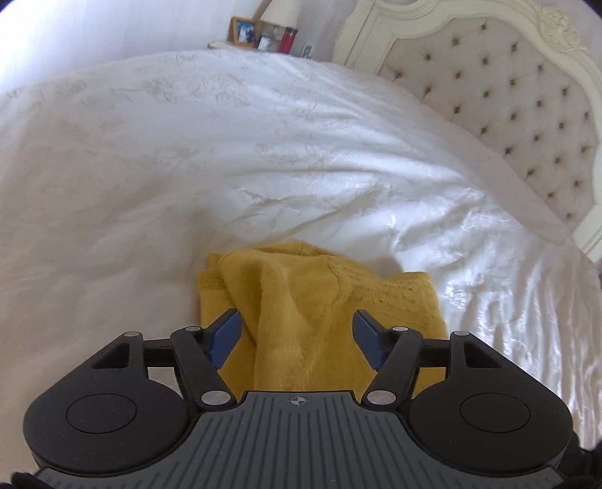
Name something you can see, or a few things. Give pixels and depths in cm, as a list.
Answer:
- cream tufted headboard (500, 98): 88.6 cm

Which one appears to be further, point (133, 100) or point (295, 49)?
point (295, 49)

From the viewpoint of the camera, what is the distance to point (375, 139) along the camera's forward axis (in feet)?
1.703

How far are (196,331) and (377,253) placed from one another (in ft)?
0.830

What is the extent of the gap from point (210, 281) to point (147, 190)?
0.121 m

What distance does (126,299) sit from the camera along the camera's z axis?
173 millimetres

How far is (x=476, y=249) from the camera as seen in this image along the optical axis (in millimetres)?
430

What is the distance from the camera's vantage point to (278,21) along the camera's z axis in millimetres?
1105

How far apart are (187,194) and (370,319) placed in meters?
0.210

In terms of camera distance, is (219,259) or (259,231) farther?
(259,231)

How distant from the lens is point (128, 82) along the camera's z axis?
1.119 ft

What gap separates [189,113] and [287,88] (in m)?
0.275

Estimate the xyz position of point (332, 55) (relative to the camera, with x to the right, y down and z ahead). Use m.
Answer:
(0.189, -1.085, 1.261)

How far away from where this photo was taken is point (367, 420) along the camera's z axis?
5.2 centimetres

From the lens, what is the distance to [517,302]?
0.394 metres

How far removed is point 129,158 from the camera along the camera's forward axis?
0.255 m

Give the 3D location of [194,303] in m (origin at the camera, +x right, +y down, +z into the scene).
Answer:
(-0.076, 0.038, 0.196)

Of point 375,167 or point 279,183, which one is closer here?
point 279,183
